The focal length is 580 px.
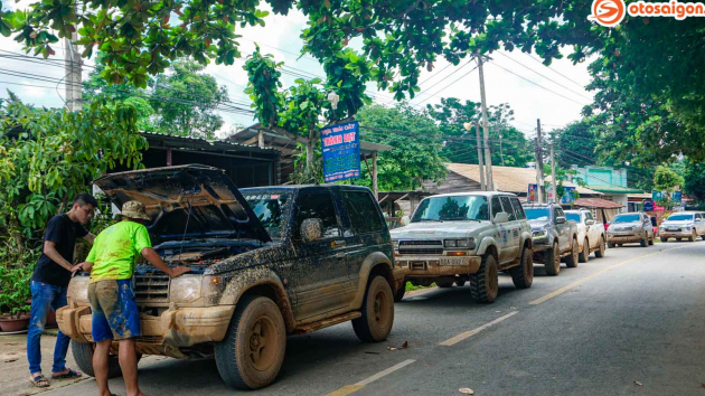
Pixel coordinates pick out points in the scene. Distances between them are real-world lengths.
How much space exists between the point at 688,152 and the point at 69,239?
2041 cm

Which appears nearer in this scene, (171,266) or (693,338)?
(171,266)

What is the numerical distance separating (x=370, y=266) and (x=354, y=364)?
1.27 metres

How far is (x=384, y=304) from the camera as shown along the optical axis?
302 inches

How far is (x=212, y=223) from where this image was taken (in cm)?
621

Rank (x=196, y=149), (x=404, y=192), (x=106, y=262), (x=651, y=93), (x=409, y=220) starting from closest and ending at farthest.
(x=106, y=262) < (x=651, y=93) < (x=409, y=220) < (x=196, y=149) < (x=404, y=192)

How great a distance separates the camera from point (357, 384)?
5556mm

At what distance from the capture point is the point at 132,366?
496 centimetres

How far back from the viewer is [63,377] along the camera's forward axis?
20.3ft

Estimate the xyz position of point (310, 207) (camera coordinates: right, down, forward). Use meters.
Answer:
(-0.48, 0.11, 6.64)

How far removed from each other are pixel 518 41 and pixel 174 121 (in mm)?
27845

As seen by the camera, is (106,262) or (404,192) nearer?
(106,262)

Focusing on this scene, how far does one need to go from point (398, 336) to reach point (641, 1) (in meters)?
5.84

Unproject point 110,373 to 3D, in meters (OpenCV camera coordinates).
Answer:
(-2.52, 1.82, 6.04)

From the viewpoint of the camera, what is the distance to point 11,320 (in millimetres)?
8594

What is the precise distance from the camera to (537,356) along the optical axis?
661 centimetres

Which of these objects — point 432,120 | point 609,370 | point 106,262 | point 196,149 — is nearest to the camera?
point 106,262

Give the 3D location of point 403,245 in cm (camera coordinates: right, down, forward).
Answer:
(91, 85, 1038)

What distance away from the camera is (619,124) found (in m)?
27.4

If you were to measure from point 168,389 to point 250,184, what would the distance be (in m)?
14.9

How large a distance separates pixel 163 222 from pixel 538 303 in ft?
23.1

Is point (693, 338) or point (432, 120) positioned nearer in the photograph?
point (693, 338)

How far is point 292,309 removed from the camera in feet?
19.4
